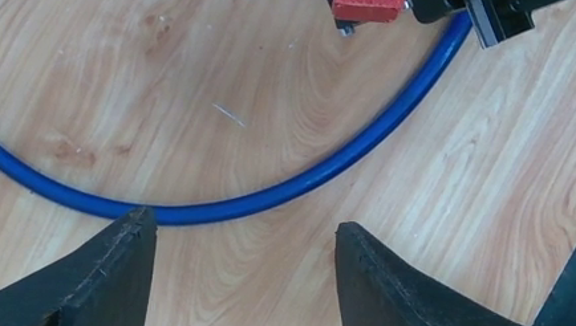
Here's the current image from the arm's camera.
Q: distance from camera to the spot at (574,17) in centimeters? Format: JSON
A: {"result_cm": 33.8}
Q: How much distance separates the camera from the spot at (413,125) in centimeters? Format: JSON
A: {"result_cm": 33.7}
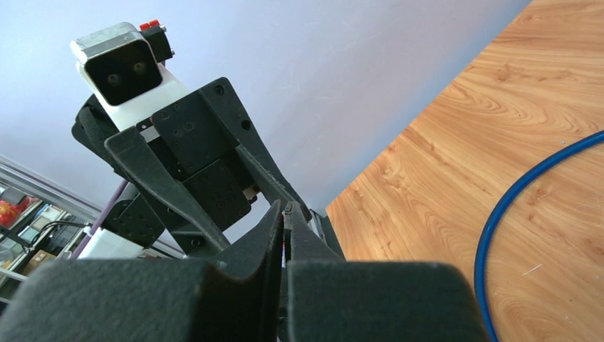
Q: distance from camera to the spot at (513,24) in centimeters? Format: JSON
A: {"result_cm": 59.3}
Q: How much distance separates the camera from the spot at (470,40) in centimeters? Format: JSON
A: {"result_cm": 63.8}
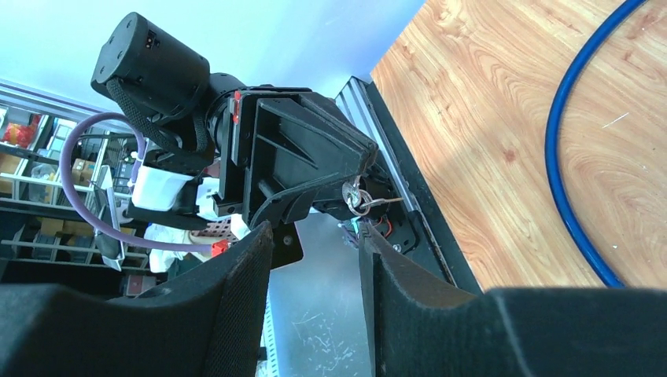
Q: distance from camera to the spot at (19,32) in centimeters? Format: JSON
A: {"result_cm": 53.7}
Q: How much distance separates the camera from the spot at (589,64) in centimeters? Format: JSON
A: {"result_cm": 35.8}
